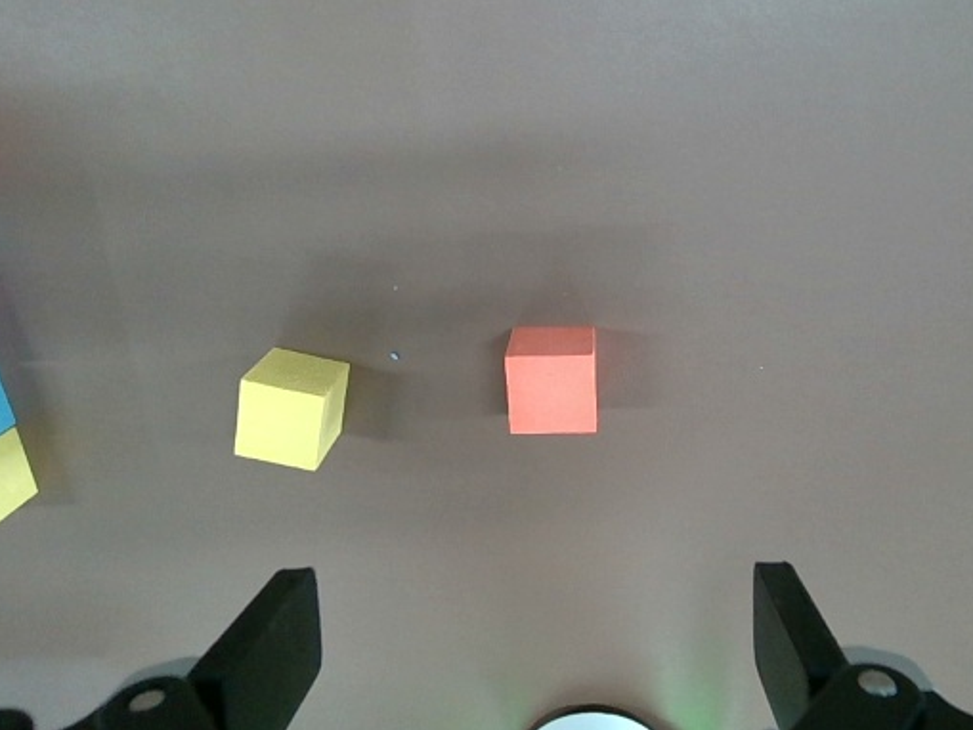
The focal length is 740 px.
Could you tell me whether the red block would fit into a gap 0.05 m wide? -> no
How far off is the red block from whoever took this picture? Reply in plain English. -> 0.510 m from the camera.
